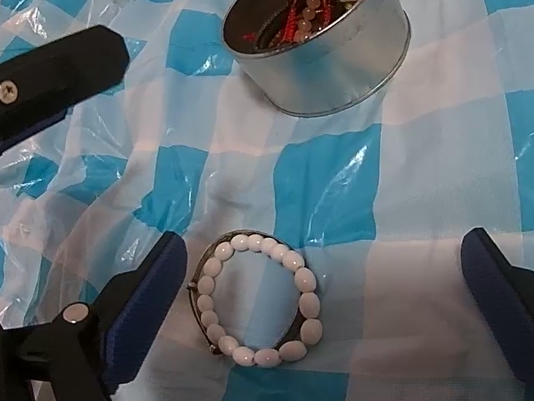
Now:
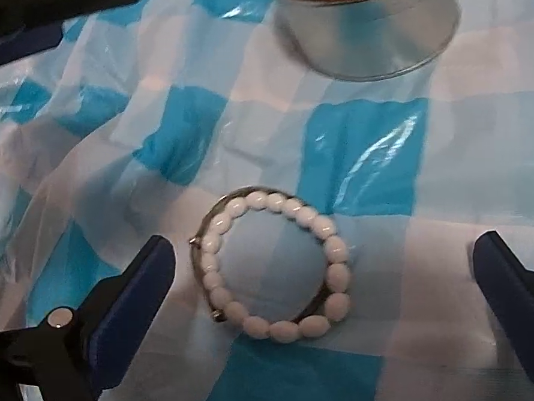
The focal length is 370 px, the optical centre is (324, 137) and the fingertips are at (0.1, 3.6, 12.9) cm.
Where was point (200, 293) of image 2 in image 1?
[198, 331]
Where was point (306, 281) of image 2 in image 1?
[283, 311]
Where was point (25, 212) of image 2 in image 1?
[47, 278]
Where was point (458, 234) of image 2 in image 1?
[418, 251]
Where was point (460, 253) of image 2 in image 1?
[420, 269]
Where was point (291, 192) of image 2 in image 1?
[267, 232]
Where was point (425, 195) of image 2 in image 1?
[384, 219]
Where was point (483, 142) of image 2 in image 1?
[432, 160]
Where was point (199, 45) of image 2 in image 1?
[177, 105]
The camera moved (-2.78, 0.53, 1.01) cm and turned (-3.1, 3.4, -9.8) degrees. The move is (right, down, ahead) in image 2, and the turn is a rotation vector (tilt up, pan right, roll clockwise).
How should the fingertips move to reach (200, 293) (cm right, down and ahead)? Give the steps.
In image 1: (198, 331)
Lens distortion: too large to triangulate
Estimated depth ~ 13.1 cm
Right of the camera ~ -4.9 cm
Down from the camera ~ 6.2 cm
Offset = (right, down, depth) - fingertips = (-4.9, 6.2, 13.1) - (0.1, 3.6, 12.9) = (-5.0, 2.6, 0.2) cm
Between the fingers? no
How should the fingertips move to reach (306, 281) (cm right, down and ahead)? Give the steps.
In image 1: (283, 311)
Lens distortion: too large to triangulate
Estimated depth ~ 12.6 cm
Right of the camera ~ -0.7 cm
Down from the camera ~ 5.2 cm
Offset = (right, down, depth) - fingertips = (-0.7, 5.2, 12.6) - (0.1, 3.6, 12.9) = (-0.8, 1.6, -0.3) cm
Between the fingers? maybe
